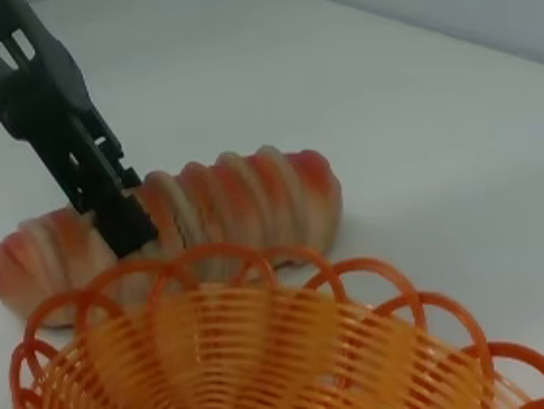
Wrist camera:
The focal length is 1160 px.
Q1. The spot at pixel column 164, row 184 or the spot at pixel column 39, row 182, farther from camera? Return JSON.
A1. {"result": "spot at pixel column 39, row 182"}

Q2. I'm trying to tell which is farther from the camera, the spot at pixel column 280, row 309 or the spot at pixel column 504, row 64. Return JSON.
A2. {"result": "spot at pixel column 504, row 64"}

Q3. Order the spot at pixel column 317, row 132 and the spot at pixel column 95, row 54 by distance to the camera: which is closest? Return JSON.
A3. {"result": "spot at pixel column 317, row 132"}

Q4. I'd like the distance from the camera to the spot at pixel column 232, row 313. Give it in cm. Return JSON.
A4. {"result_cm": 40.0}

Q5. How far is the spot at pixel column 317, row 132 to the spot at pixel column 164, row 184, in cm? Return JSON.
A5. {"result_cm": 17.1}

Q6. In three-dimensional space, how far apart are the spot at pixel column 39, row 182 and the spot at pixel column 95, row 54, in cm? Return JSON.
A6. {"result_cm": 20.7}

